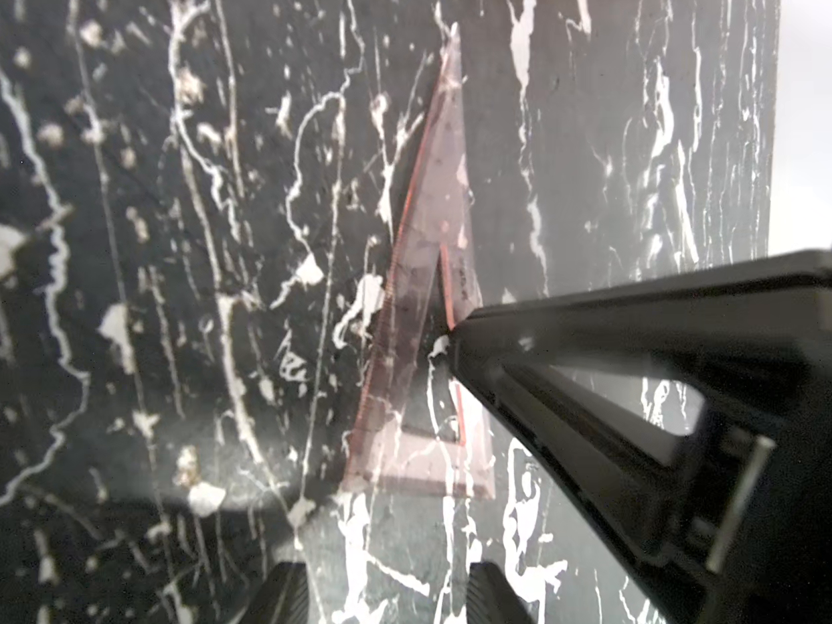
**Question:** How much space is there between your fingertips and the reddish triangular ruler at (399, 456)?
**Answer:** Roughly 0.033m.

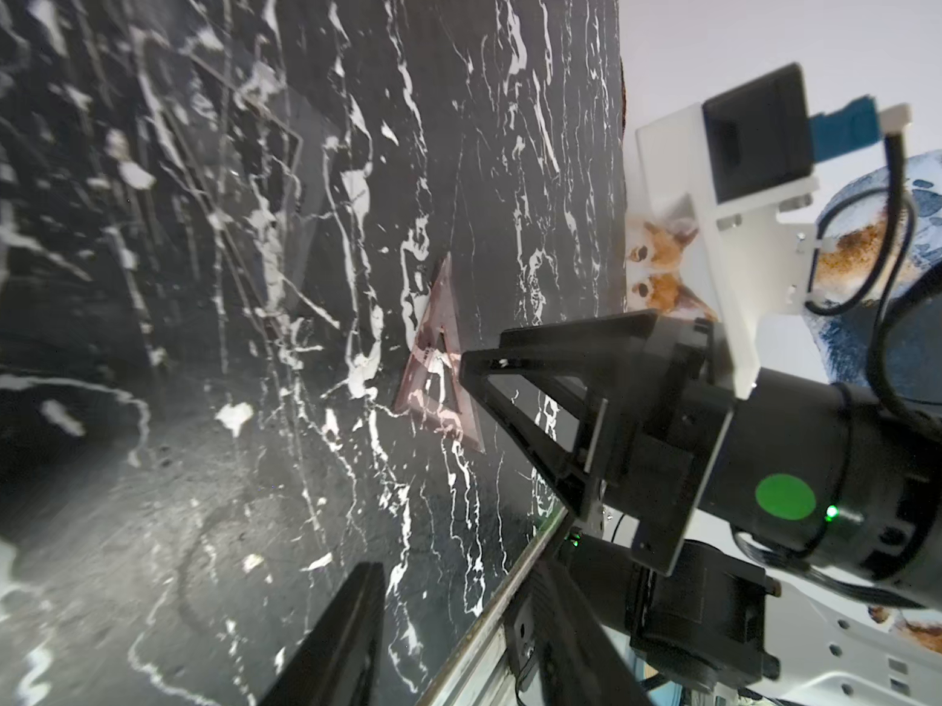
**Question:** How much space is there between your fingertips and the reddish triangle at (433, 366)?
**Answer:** Roughly 0.136m.

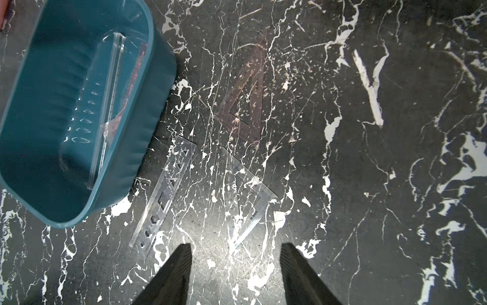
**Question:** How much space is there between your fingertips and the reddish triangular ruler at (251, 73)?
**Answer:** Roughly 0.188m.

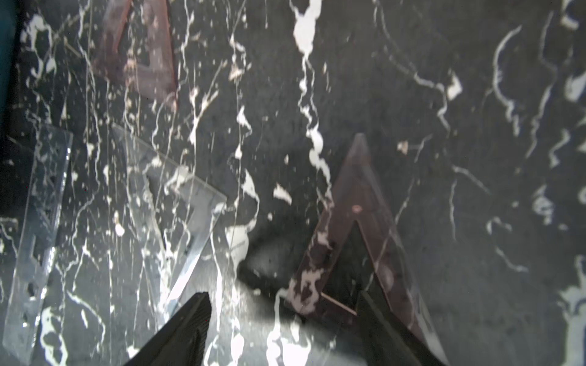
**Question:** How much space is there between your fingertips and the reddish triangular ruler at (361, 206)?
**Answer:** Roughly 0.053m.

